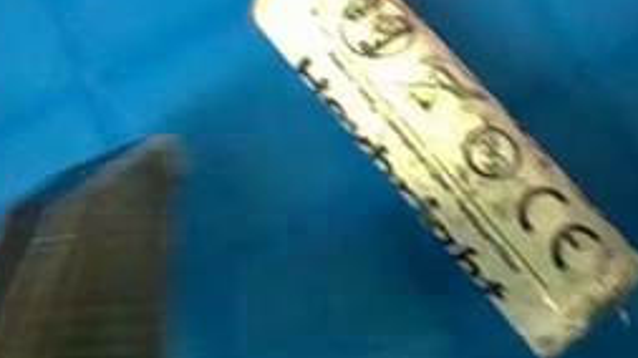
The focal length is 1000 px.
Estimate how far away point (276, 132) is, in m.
0.113
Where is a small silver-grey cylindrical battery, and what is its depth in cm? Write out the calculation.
Pixel: (482, 182)
Edges: (394, 181), (490, 96)
Span in pixels = sqrt((490 - 394)^2 + (181 - 96)^2) = 128 px
Actual span ≈ 1.3 cm
Depth = focal length * actual span / span in pixels = 1000 * 1.3 / 128 = 10.2 cm
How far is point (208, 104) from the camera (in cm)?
11.5
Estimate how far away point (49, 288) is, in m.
0.074
